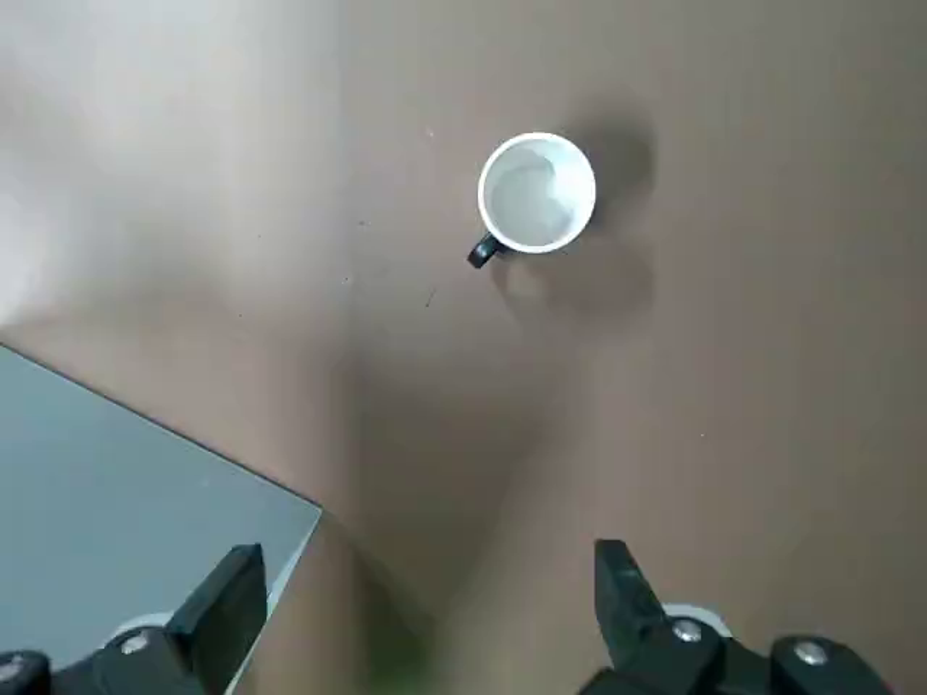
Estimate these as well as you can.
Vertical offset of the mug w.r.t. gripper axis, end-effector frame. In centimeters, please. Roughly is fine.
up 16 cm
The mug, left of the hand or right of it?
right
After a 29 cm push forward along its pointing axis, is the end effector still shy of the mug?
yep
